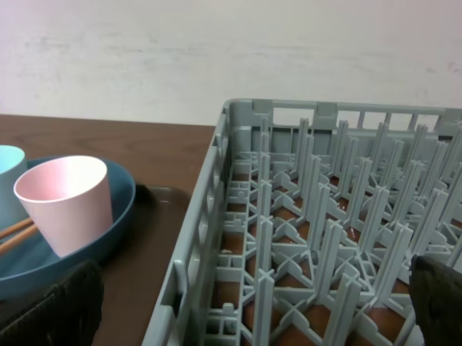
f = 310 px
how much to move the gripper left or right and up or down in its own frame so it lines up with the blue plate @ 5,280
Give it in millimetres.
To center the blue plate @ 5,280 on the tool axis, the gripper moves 184 mm left and 100 mm down.
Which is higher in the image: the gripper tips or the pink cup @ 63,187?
The pink cup @ 63,187 is higher in the image.
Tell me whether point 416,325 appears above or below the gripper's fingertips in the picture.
Point 416,325 appears below the gripper's fingertips in the picture.
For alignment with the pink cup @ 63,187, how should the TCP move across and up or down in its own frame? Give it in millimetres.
To center the pink cup @ 63,187 on the tool axis, the gripper moves 187 mm left and 72 mm down.
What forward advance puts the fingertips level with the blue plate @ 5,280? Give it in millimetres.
About 104 mm along the axis.
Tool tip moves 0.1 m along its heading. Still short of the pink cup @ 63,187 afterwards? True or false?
true
